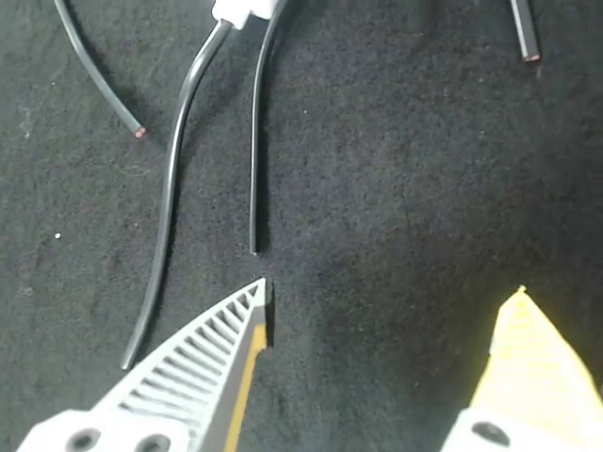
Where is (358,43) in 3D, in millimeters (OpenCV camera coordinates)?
(22, -58, 142)

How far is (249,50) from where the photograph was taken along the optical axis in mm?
154

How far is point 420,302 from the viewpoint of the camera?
13.1 cm

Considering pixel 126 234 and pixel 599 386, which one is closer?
pixel 599 386

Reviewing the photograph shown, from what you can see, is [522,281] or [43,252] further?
[43,252]

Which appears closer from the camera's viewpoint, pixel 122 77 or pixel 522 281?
pixel 522 281

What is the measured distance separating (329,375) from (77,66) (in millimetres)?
154

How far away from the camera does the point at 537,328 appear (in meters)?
0.10

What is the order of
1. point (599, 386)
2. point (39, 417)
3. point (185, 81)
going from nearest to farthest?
point (599, 386), point (185, 81), point (39, 417)

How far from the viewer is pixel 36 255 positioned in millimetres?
177

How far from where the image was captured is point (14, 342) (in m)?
0.18

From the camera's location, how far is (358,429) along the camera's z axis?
0.443 feet

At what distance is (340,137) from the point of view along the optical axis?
0.14m

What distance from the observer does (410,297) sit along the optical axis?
0.13 meters

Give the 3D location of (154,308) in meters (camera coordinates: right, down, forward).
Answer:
(-0.051, 0.033, 0.159)

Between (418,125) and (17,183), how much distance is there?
16.3cm

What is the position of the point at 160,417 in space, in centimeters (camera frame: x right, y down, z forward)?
(-2.4, 3.6, 7.9)

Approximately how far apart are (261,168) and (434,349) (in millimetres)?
81

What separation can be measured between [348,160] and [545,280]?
67 mm

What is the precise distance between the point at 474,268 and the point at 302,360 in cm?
6.1

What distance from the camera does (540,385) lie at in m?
0.09

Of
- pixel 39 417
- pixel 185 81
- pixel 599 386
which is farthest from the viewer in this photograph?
pixel 39 417

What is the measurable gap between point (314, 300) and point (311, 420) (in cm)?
3.8
